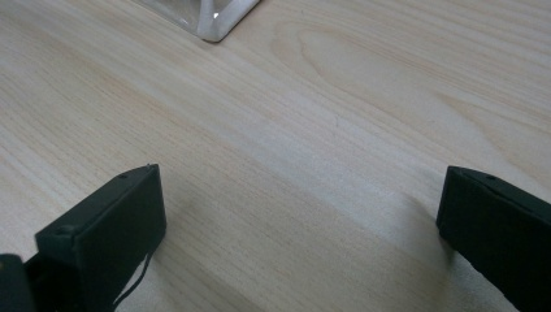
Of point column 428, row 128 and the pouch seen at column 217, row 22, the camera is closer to point column 428, row 128.
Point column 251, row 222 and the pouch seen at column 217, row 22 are 3.8 inches apart.
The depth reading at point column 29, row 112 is 4.7 inches.
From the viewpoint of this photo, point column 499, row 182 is 2.8 inches away.
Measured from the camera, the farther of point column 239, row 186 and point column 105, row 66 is point column 105, row 66.
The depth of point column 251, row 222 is 3.9 inches.
